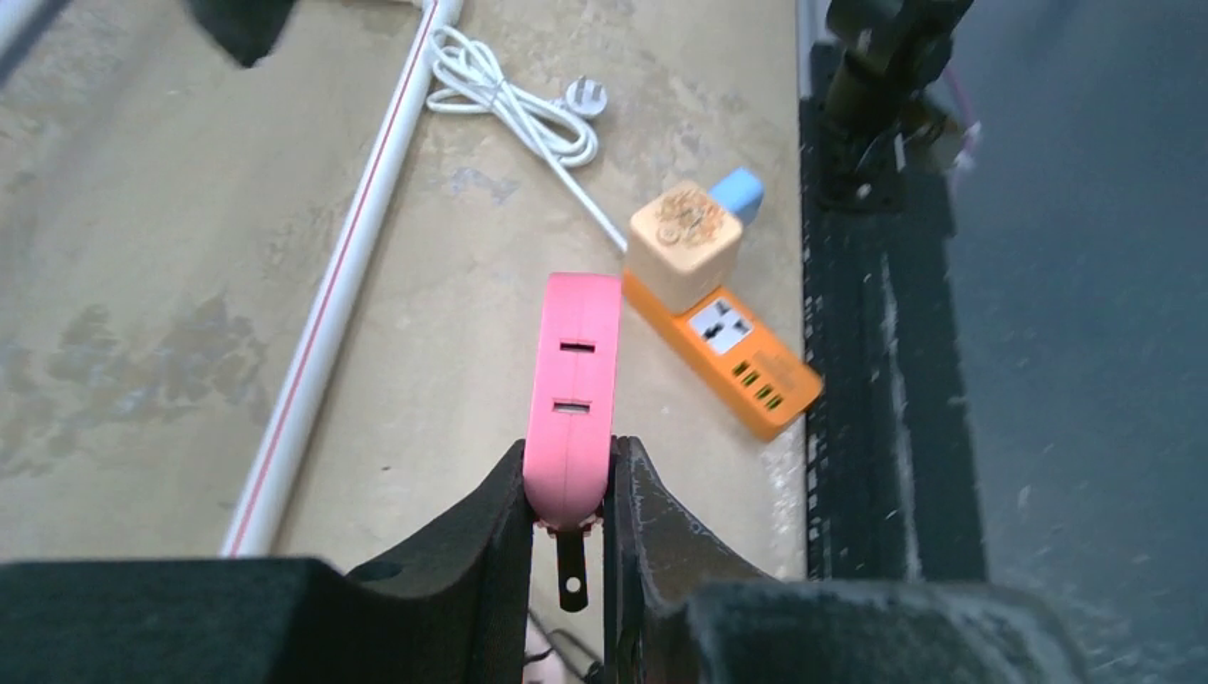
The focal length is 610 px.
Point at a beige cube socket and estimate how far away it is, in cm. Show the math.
Pixel: (685, 234)
Edge pixels: (644, 283), (720, 206)
Size in pixels = √((720 - 644)² + (283 - 206)²) = 108 px
True size ≈ 6.9 cm
Distance from the camera = focal length · true size / size in pixels = 610 · 6.9 / 108 = 39.0 cm
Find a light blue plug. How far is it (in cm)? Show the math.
Pixel: (735, 193)
Edge pixels: (725, 178), (758, 211)
Size in pixels = √((758 - 725)² + (211 - 178)²) = 47 px
True size ≈ 3.4 cm
Distance from the camera = focal length · true size / size in pixels = 610 · 3.4 / 47 = 44.1 cm
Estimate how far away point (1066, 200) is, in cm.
51.5
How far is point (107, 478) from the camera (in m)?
0.391
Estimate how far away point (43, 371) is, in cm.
42.0
